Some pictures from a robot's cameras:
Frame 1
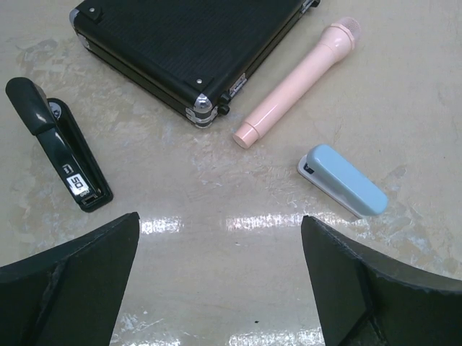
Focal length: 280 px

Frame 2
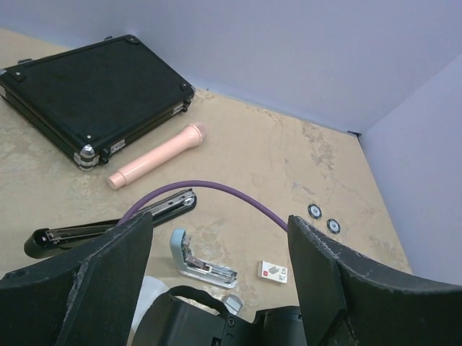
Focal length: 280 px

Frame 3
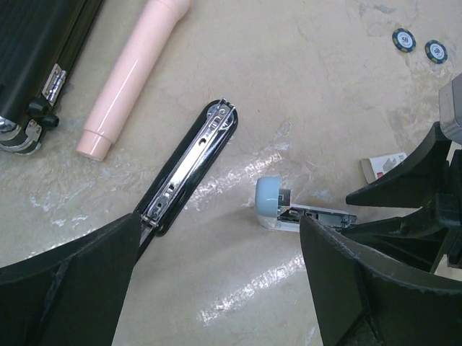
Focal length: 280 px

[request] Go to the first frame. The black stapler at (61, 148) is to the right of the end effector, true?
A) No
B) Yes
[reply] A
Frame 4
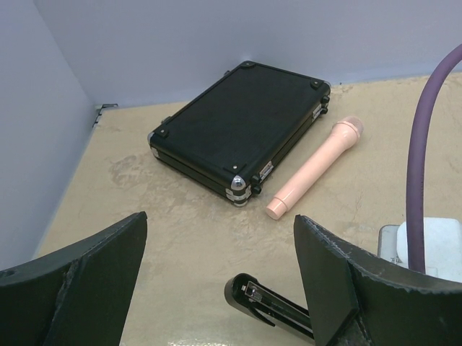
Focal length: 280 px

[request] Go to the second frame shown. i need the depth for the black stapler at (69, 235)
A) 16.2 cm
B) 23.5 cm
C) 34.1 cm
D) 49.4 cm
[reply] C
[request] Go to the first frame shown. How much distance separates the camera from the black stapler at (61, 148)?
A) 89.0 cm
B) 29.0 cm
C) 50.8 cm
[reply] B
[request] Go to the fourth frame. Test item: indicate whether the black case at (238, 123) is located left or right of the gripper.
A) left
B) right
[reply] B
